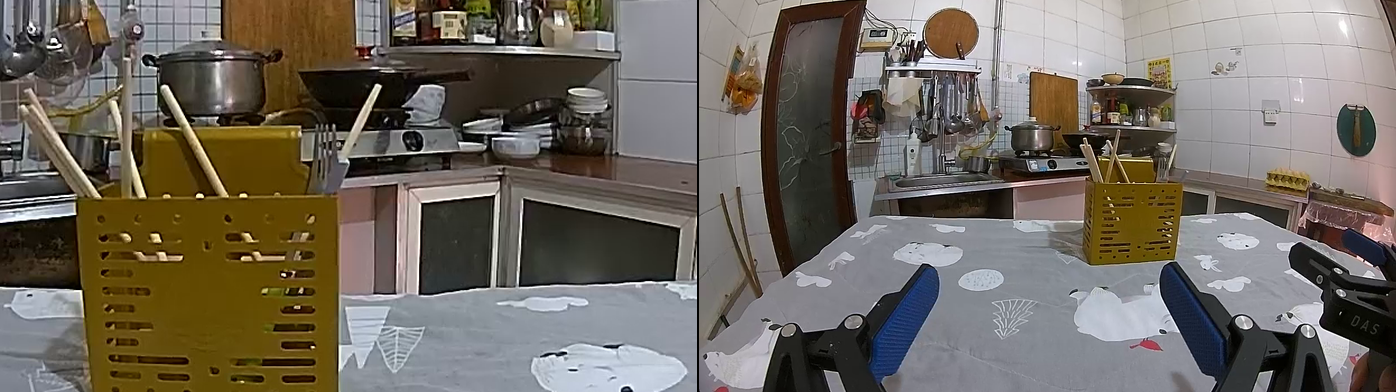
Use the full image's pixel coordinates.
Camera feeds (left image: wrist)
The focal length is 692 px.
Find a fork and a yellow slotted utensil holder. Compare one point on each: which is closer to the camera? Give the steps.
Fork: at (326, 162), depth: about 48.6 cm
Yellow slotted utensil holder: at (211, 305), depth: about 38.1 cm
Comparison: 38.1 < 48.6
Closer to the camera: yellow slotted utensil holder
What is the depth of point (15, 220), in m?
1.11
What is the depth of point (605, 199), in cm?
136.4
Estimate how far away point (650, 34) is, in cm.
177.8
